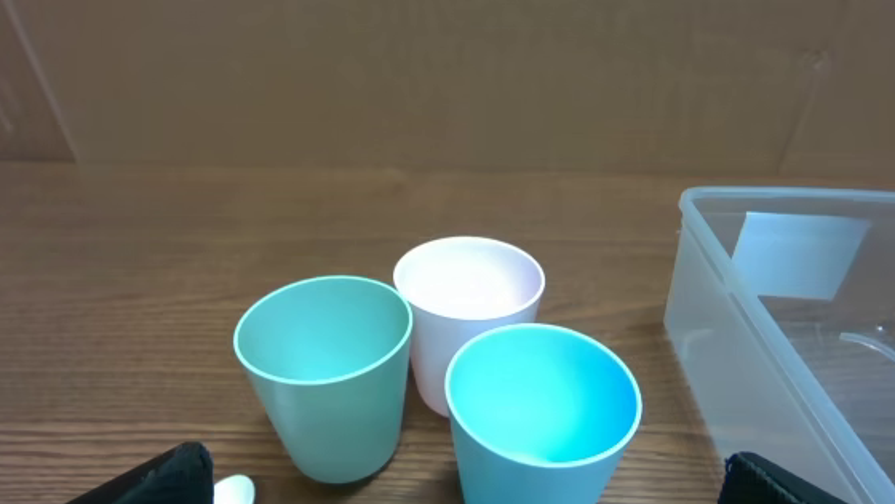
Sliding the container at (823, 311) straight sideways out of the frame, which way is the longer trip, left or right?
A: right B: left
B
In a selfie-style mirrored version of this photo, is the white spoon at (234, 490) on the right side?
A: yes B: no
A
